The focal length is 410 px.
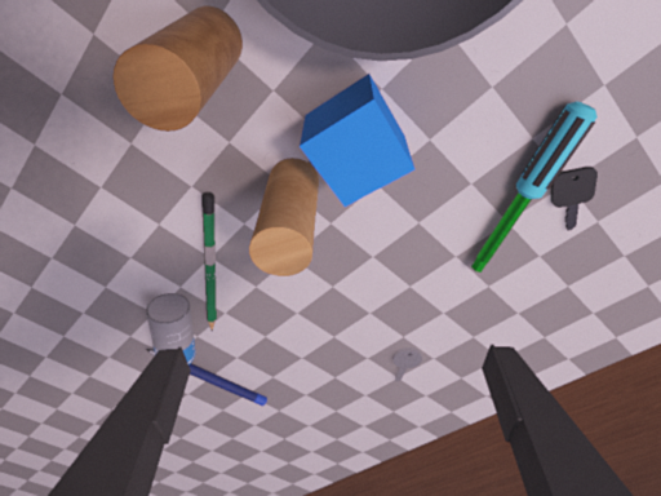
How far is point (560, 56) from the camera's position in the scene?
0.727 ft

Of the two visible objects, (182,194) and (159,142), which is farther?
(182,194)

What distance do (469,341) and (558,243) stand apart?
12.0 centimetres

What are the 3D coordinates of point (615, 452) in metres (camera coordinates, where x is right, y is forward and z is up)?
(1.528, 2.208, -1.098)

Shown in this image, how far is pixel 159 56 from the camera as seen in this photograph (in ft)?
0.479

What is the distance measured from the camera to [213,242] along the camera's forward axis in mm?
299

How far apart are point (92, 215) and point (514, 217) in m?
0.291

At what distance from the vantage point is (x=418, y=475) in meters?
2.434

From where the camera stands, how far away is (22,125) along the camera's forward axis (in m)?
0.253

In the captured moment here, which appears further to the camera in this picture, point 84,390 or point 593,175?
point 84,390

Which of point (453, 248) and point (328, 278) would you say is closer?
point (453, 248)

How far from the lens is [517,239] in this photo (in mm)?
298

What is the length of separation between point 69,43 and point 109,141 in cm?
5.6

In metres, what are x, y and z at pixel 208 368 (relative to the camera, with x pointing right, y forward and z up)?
(-0.120, 0.404, -0.119)

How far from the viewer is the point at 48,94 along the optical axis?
241 mm

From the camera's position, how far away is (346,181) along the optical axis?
0.222 m

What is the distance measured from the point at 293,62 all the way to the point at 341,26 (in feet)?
0.168
